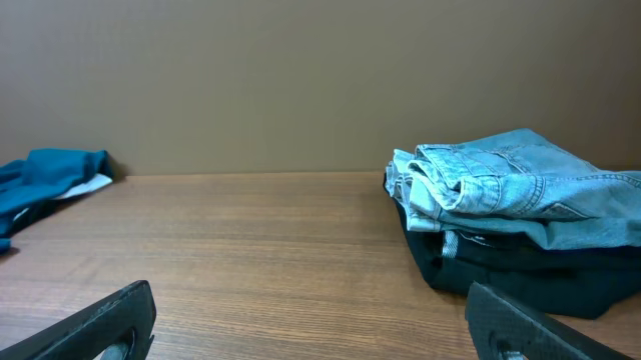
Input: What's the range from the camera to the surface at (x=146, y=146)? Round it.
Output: 69 centimetres
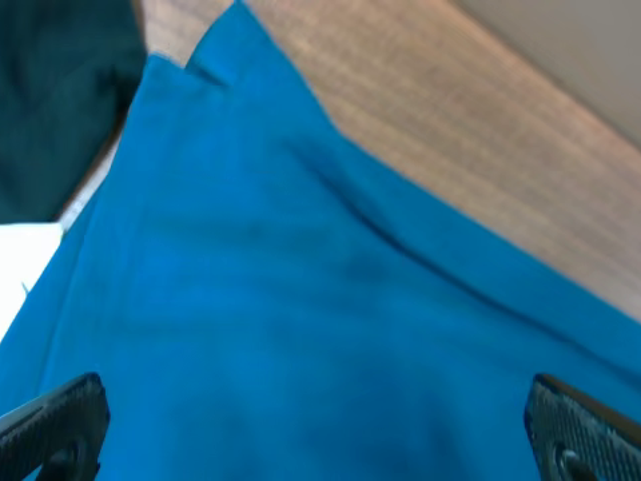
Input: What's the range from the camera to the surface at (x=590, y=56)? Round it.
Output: 28 centimetres
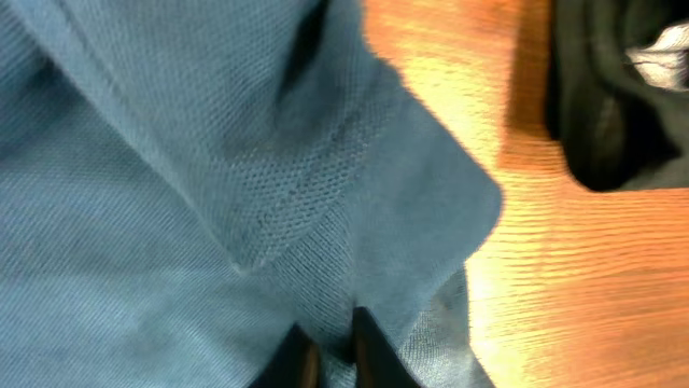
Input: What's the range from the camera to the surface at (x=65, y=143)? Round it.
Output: 9 centimetres
